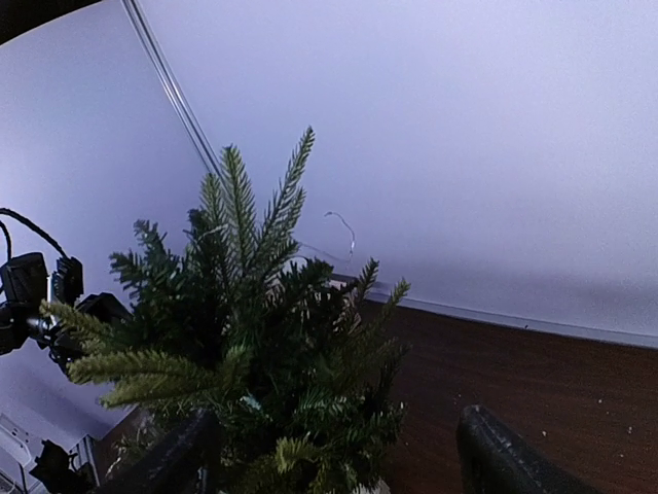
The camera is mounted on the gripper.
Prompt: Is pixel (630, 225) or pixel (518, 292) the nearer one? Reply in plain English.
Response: Comparing how far pixel (630, 225) and pixel (518, 292) are from the camera, the nearer is pixel (630, 225).

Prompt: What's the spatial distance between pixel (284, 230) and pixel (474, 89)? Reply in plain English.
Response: Between pixel (284, 230) and pixel (474, 89), the distance is 30.6 cm.

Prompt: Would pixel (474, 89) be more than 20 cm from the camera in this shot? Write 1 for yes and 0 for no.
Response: 1

